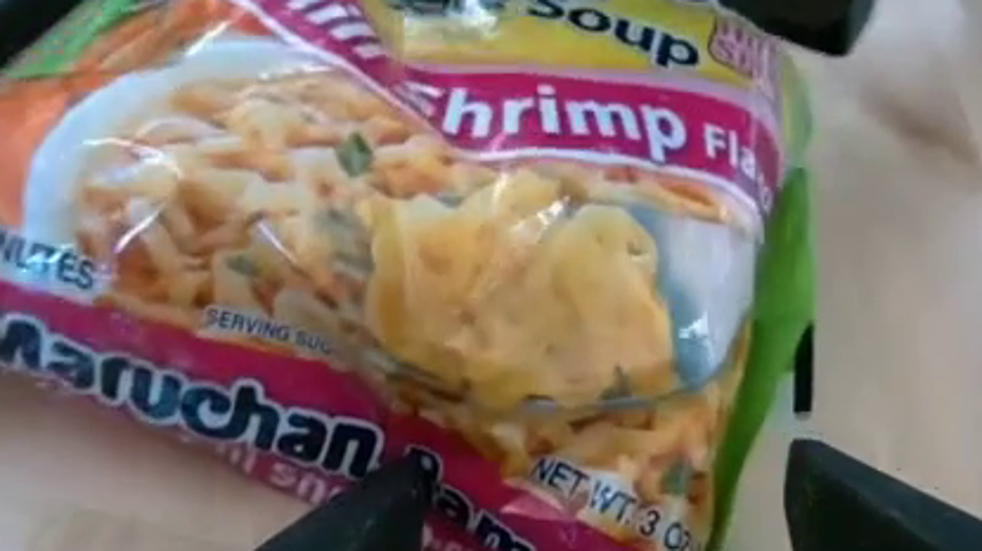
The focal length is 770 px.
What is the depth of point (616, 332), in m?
0.10
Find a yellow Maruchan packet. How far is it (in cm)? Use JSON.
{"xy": [353, 225], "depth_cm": 9.9}
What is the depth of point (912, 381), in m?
0.15
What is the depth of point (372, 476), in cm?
9.7
